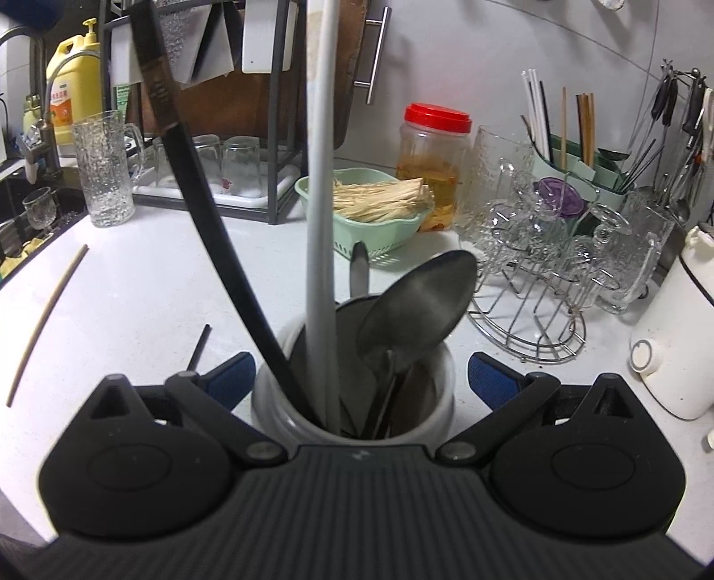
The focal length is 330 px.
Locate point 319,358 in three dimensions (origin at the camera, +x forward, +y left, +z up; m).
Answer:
(0.094, 0.012, -0.025)

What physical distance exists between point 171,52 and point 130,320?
0.33 meters

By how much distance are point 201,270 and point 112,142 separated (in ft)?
0.75

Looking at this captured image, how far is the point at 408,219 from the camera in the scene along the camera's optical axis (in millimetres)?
343

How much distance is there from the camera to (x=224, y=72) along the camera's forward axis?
1.077 ft

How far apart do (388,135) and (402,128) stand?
0.272 ft

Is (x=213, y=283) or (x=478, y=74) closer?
(x=213, y=283)

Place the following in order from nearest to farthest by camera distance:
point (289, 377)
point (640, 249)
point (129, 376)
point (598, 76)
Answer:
point (289, 377), point (129, 376), point (640, 249), point (598, 76)

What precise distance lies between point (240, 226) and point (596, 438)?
16.61 inches

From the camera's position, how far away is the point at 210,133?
1.432 ft

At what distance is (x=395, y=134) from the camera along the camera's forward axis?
1.589 feet

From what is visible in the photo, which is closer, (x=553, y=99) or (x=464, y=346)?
(x=464, y=346)

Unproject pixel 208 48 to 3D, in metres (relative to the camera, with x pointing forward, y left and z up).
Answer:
(0.308, 0.189, 0.279)

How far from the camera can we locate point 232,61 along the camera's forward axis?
32.2cm

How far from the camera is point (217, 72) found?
0.33m

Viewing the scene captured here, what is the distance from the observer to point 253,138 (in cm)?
42.8

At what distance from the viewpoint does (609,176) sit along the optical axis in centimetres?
38.3
